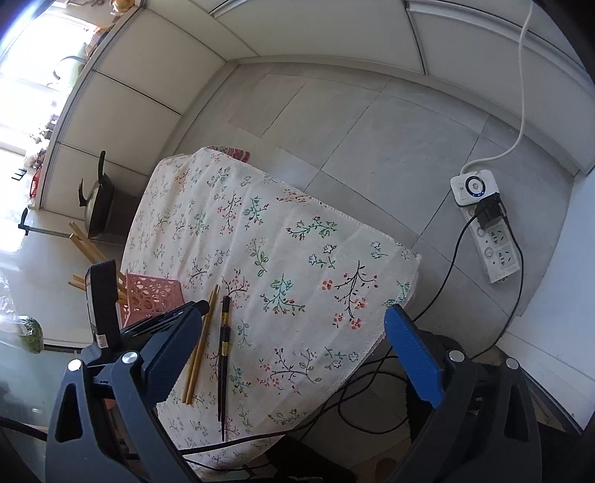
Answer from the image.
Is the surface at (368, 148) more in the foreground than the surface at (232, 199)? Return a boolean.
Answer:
False
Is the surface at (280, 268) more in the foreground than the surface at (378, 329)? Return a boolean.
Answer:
False
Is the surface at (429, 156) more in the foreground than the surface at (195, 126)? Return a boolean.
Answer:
True
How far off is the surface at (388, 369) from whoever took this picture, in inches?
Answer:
15.1
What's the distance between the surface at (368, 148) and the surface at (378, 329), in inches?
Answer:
17.9
